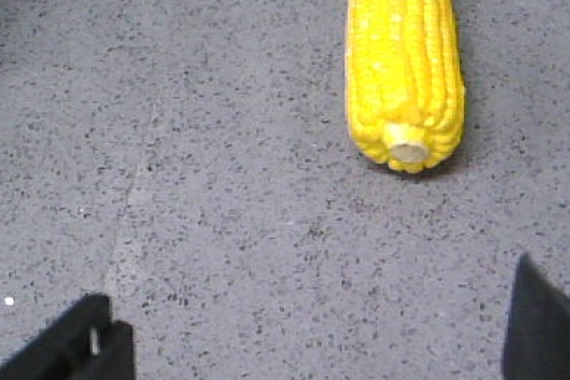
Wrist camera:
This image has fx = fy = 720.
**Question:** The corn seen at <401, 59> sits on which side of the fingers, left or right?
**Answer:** right

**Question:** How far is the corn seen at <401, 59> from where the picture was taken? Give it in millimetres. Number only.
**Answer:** 300

